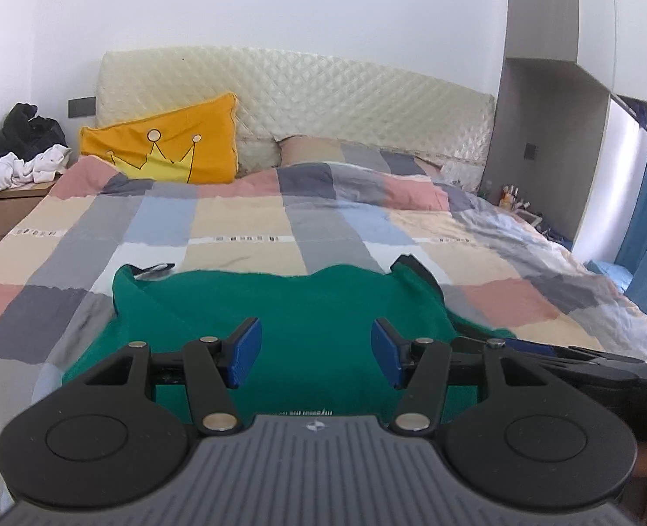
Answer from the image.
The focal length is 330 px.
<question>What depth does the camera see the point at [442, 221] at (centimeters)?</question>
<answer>100.9 cm</answer>
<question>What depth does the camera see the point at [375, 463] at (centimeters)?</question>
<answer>5.0 cm</answer>
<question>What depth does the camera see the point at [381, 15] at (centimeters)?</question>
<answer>108.8 cm</answer>
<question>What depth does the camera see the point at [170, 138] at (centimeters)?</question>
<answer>98.3 cm</answer>
